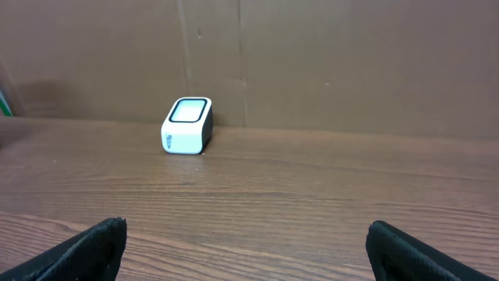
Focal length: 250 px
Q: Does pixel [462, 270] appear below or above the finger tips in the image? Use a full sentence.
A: In the image, pixel [462, 270] is below the finger tips.
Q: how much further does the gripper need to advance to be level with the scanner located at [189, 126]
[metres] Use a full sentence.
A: Looking down the gripper's axis, the fingertips are behind the scanner located at [189, 126] by 0.404 metres.
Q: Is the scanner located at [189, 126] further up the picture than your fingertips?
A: Yes.
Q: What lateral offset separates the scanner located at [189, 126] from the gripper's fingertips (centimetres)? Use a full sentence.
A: Seen from the wrist camera, the scanner located at [189, 126] is offset from the fingertips by 12.0 centimetres to the left.
